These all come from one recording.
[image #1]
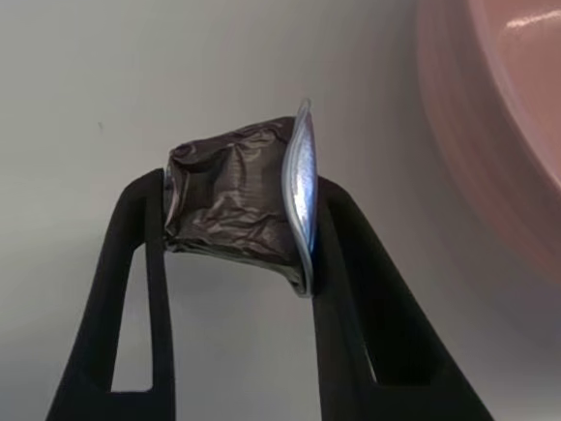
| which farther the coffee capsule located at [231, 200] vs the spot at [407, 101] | The spot at [407, 101] |
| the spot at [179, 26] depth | 19 cm |
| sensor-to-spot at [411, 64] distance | 20 cm |
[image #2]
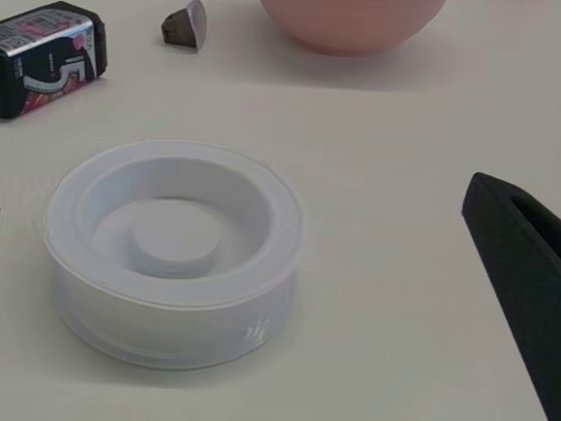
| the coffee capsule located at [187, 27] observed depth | 43 cm |
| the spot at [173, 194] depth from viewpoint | 28 cm |
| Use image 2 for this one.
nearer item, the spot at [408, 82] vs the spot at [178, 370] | The spot at [178, 370] |
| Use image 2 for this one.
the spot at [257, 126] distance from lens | 37 cm |
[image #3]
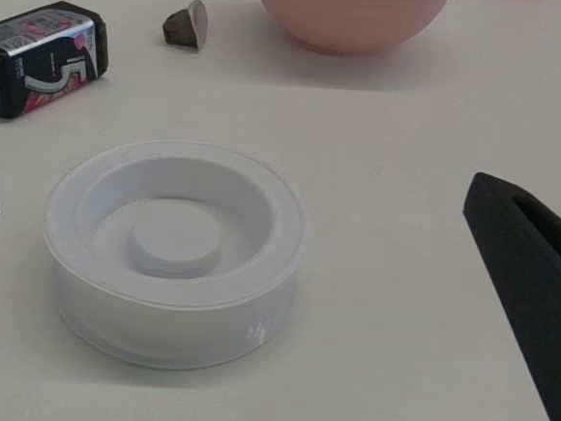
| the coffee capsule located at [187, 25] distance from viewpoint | 43 cm |
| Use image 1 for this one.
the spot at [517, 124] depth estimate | 12 cm |
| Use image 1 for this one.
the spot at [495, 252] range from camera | 19 cm |
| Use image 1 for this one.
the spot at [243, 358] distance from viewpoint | 17 cm |
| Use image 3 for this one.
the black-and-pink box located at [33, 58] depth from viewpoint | 33 cm |
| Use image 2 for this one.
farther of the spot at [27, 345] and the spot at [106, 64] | The spot at [106, 64] |
